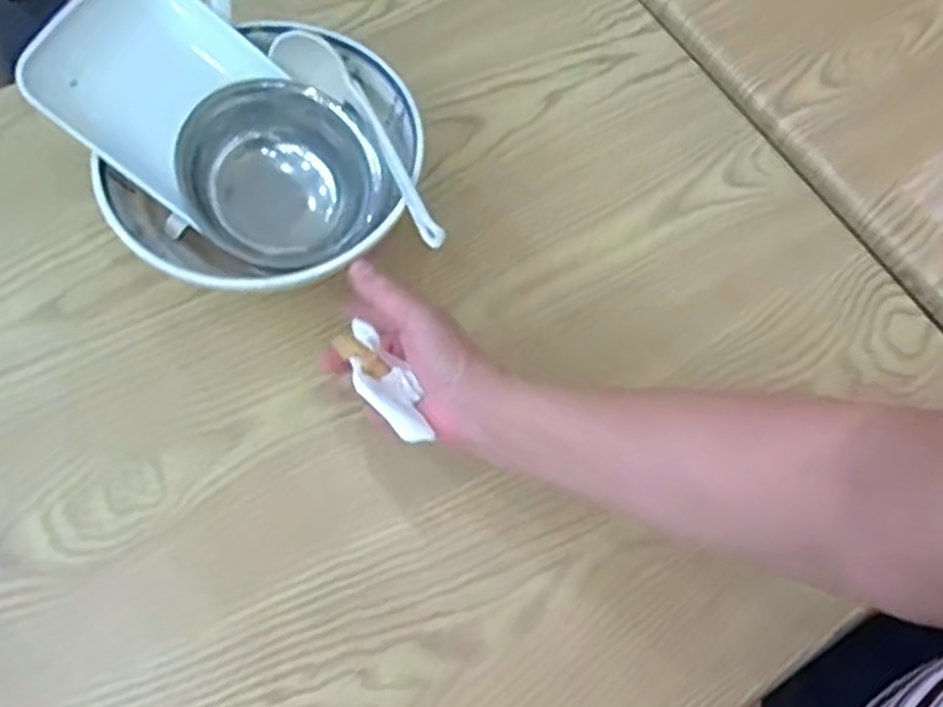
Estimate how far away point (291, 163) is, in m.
0.504
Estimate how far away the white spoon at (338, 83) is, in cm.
53.8
